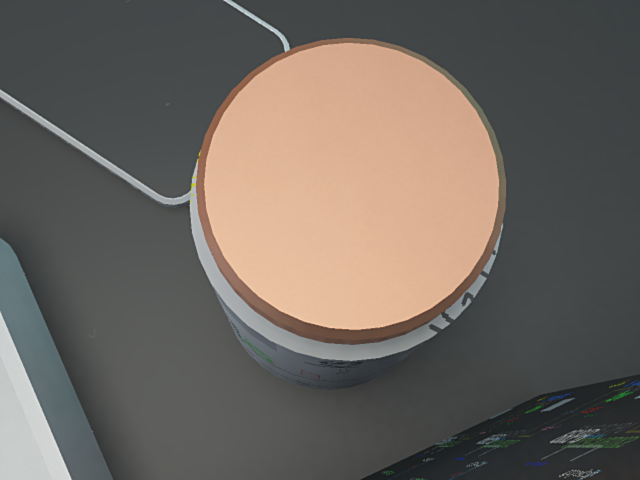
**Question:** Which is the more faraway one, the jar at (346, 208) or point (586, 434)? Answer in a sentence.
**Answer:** Looking at the jar at (346, 208) and point (586, 434), the one further back is the jar at (346, 208).

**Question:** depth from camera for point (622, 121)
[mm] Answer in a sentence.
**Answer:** The estimated depth of point (622, 121) from the camera is 395 millimetres.

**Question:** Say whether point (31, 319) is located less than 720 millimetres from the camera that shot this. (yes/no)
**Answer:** Yes.

